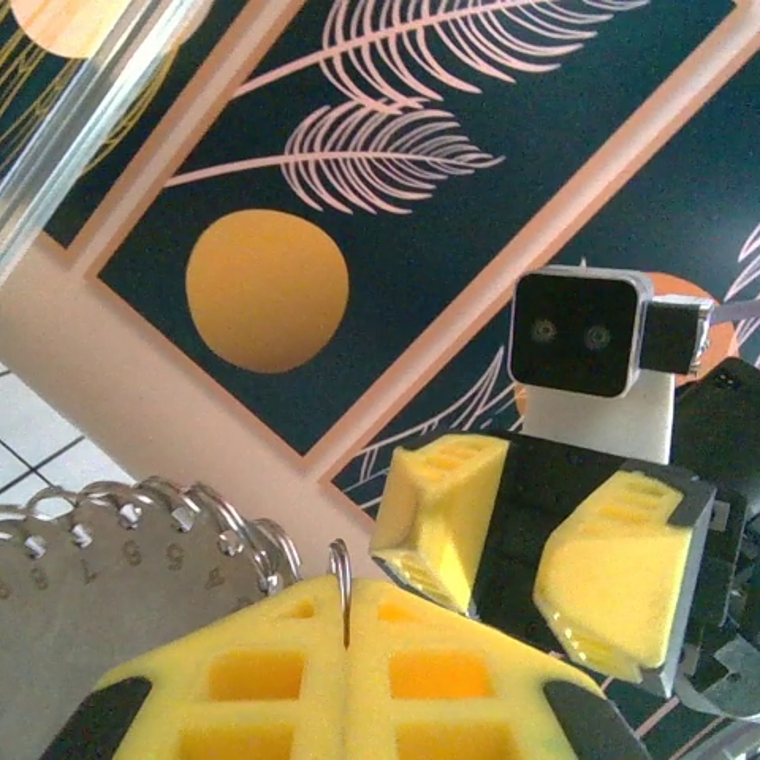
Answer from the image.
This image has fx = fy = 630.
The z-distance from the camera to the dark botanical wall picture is 62.5 centimetres.
